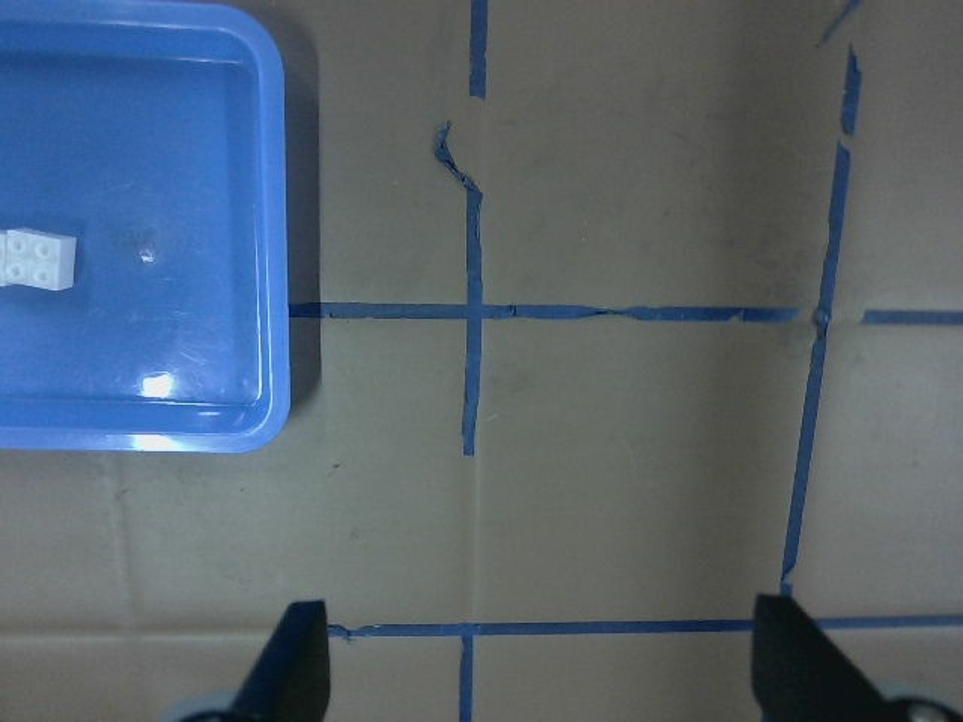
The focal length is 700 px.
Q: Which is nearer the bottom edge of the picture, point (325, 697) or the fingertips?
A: point (325, 697)
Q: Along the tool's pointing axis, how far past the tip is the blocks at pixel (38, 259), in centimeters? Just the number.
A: 27
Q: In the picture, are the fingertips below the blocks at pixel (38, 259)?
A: yes
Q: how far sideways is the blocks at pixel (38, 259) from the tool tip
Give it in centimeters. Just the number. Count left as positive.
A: +29
